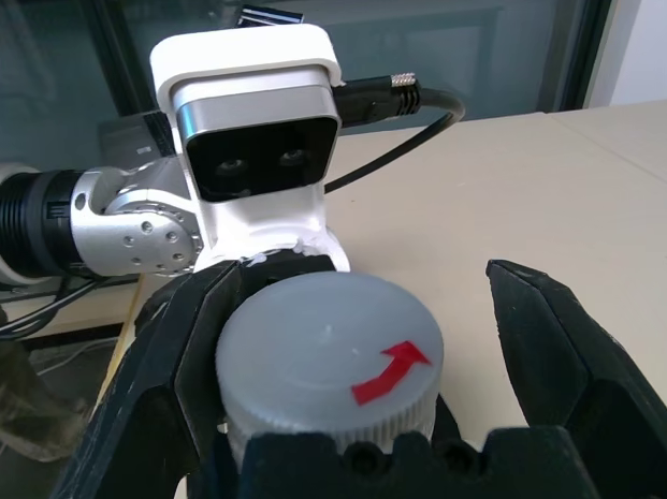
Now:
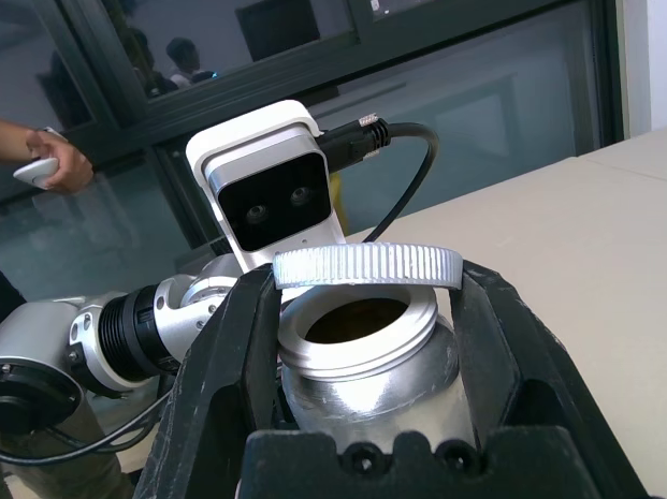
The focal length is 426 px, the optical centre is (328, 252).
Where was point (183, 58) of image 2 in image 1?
out of view
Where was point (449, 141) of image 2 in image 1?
[420, 63]
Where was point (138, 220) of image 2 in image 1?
[56, 67]
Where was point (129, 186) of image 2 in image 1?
[48, 21]
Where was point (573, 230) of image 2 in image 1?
[521, 193]
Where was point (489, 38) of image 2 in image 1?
out of view
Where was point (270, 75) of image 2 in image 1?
out of view
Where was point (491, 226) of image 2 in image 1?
[445, 170]
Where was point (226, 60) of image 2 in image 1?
out of view
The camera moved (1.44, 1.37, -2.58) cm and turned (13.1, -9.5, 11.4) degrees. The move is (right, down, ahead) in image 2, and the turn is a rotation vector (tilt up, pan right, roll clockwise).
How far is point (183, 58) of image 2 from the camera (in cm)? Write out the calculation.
In image 1: out of view, so can't triangulate
Depth ≈ 94.0 cm
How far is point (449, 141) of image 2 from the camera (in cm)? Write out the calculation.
In image 1: (420, 63)
Lens distortion: small
With the camera's turn undone = (420, 63) rotated by (-13.1, 9.5, -11.4) degrees = (458, 144)
Disparity in x = 458 - 449 = 9 px, too small to triangulate
Depth ≈ 112.4 cm
